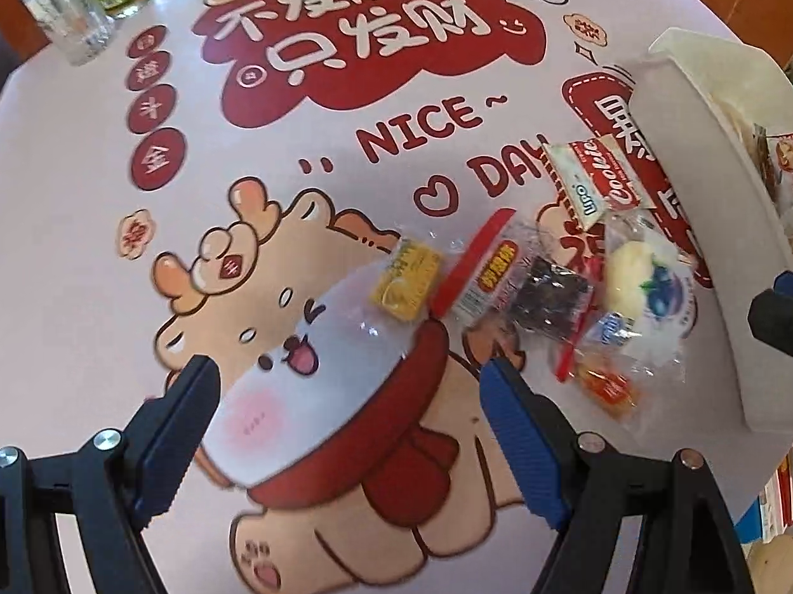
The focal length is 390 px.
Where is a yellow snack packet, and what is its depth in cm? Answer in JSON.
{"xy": [405, 282], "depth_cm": 20.3}
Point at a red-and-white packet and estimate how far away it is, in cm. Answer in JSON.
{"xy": [592, 173], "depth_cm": 22.0}
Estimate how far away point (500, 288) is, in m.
0.201
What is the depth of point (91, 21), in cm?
36.0
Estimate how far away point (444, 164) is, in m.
0.250
